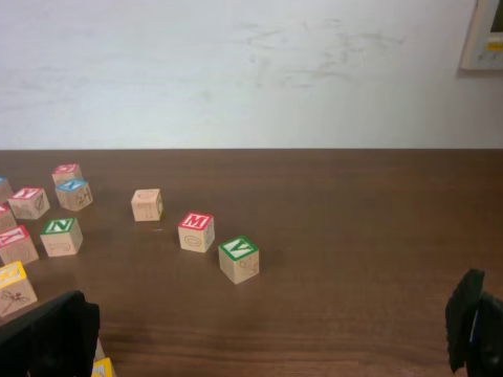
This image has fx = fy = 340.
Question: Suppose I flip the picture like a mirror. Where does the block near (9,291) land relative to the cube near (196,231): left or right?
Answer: right

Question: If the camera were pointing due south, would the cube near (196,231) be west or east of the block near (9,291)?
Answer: west

